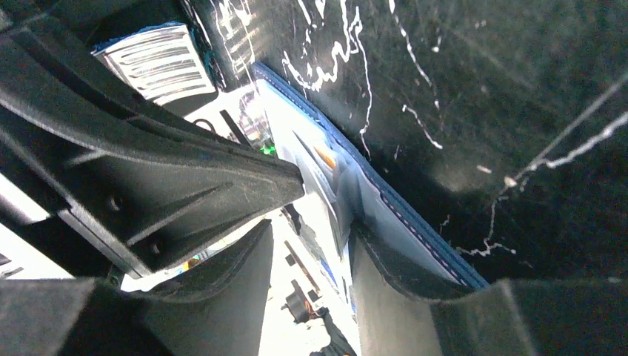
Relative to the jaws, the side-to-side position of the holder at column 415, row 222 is 3 cm right.
